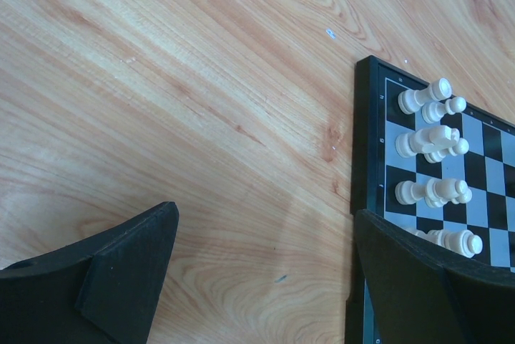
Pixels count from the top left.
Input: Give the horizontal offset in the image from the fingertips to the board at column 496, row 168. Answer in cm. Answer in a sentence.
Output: Laterally, the board at column 496, row 168 lies away from the gripper tips by 20.8 cm right.
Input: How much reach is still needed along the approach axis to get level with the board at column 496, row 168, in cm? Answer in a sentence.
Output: The approach-axis offset between the TCP and the board at column 496, row 168 is 10.5 cm.
